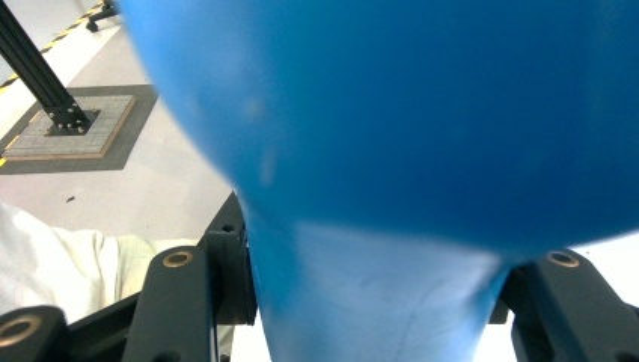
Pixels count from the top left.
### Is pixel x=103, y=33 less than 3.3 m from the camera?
Yes.

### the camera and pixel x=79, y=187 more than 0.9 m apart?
Yes.

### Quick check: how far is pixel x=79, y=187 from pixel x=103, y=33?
1.421 m.

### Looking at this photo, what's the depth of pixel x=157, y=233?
1.091 m.

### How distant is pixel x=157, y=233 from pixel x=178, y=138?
0.481 m.

